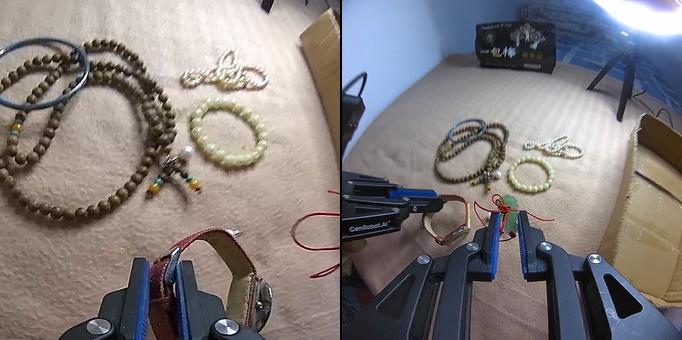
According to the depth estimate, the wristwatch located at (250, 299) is 0.131 meters from the camera.
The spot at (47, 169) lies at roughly 0.158 meters from the camera.
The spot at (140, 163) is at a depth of 0.180 meters.
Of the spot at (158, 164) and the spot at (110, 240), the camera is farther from the spot at (158, 164).
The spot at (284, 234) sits 0.202 meters from the camera.
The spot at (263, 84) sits 0.258 meters from the camera.
